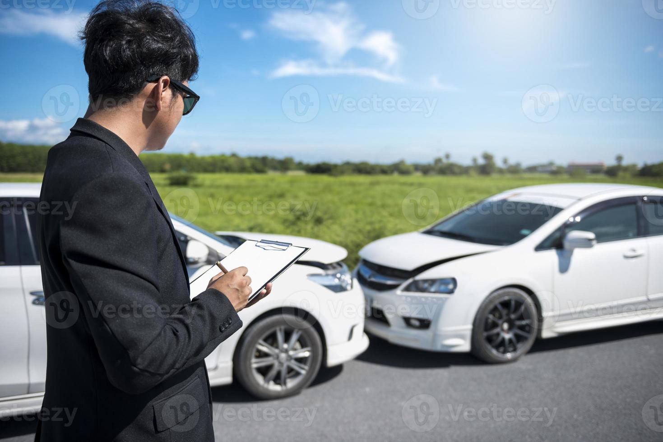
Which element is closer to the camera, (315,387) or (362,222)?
(315,387)

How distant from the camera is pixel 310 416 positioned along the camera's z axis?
3.54 metres

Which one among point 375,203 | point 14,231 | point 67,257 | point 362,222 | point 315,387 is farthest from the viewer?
point 375,203

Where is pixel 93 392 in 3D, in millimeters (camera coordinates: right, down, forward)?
(-637, 460, 1232)

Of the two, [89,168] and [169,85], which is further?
[169,85]

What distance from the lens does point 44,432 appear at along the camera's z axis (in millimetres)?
1377

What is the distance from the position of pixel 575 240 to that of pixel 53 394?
4656mm

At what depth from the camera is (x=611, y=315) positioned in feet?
16.4

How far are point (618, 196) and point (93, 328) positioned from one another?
221 inches

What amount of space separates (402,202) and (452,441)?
14.9m

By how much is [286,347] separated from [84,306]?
2.83 meters

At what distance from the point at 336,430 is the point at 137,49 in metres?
2.94

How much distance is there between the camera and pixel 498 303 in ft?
14.8

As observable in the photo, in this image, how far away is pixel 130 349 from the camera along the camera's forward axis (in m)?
1.09

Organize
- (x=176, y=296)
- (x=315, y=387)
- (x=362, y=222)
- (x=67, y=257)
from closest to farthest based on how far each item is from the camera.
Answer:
1. (x=67, y=257)
2. (x=176, y=296)
3. (x=315, y=387)
4. (x=362, y=222)

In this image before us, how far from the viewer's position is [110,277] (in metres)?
1.06

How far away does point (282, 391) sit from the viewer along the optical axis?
379cm

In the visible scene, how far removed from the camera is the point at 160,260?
121 cm

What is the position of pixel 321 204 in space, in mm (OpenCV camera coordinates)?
(-234, -399, 10852)

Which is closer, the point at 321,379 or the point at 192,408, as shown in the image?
the point at 192,408

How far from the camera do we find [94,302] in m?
1.06

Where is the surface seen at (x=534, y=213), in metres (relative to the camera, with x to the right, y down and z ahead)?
(2.31, -0.09, 5.25)

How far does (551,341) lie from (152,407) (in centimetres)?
501
